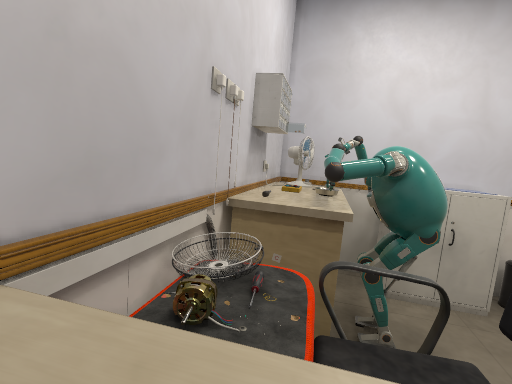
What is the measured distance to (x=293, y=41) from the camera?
2.734 meters

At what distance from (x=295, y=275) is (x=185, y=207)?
1.391 ft

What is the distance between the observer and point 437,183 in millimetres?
1486

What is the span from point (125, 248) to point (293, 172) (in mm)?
2308

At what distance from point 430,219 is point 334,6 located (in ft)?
7.087

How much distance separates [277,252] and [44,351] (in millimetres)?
1127

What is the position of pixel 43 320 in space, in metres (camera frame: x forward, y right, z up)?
(0.316, -0.233, -0.141)

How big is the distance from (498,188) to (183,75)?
2.776 metres

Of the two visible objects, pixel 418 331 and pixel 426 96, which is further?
pixel 426 96

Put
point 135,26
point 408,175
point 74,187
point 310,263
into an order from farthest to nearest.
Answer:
1. point 408,175
2. point 310,263
3. point 135,26
4. point 74,187

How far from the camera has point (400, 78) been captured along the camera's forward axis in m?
2.543

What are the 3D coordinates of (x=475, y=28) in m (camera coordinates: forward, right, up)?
(2.375, 1.809, 1.347)

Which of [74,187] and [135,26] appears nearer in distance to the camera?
[74,187]

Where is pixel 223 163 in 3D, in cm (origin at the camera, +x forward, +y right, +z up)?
(131.3, -14.8, 13.0)

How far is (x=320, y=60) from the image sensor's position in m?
2.691

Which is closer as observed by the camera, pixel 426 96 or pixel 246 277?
pixel 246 277

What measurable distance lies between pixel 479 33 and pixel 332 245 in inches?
94.89

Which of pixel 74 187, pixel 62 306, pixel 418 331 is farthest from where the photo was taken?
pixel 418 331

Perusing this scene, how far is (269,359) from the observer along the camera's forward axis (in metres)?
0.286

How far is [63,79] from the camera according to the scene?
0.503 metres

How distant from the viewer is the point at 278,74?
5.326ft

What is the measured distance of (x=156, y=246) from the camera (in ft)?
2.744

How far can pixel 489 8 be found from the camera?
7.674 feet
